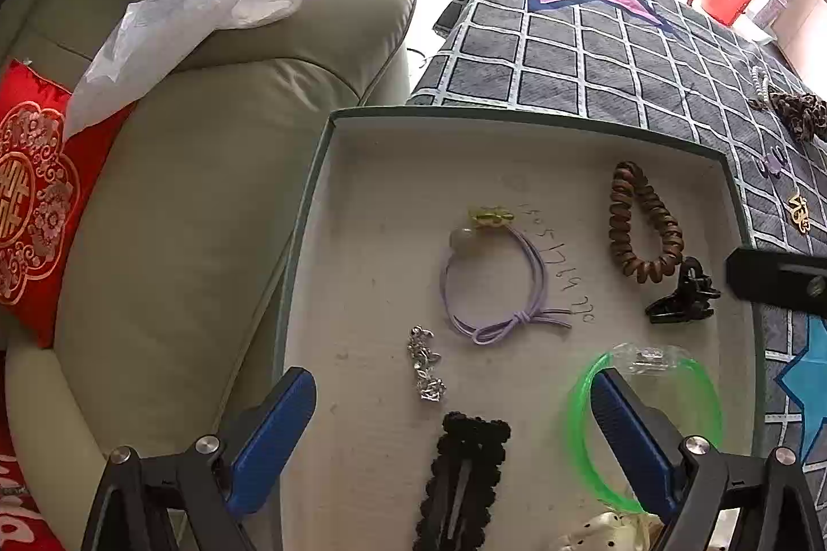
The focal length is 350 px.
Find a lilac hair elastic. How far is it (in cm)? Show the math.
Location: (463, 238)
Edge pixels: (445, 310), (541, 258)
Apparent size = √((541 − 445)² + (310 − 258)²) = 109 px
Real size ≈ 4.9 cm
Depth = focal length × real size ÷ apparent size = 350 × 4.9 ÷ 109 = 15.7 cm
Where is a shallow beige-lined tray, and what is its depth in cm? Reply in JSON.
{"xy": [399, 179], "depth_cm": 16.6}
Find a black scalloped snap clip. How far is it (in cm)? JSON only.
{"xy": [466, 467], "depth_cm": 12.7}
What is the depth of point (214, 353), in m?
0.288
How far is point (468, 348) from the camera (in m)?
0.146
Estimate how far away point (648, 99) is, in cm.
19.7
